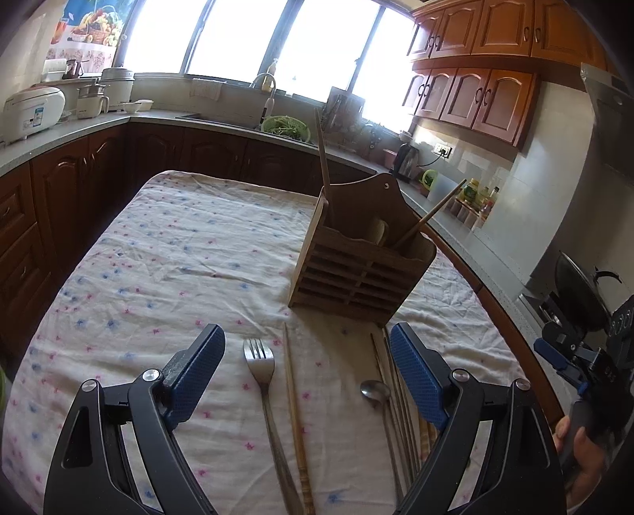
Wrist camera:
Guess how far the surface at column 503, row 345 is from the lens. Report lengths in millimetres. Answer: Around 368 mm.
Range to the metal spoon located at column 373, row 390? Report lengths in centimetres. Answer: Around 23.4 cm.
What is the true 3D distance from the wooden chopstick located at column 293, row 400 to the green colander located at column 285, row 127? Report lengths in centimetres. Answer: Around 147.5 cm.
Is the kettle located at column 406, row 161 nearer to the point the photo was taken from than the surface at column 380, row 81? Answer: Yes.
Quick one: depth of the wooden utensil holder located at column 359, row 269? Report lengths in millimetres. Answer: Around 274 mm.
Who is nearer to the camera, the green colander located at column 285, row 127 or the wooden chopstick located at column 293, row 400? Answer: The wooden chopstick.
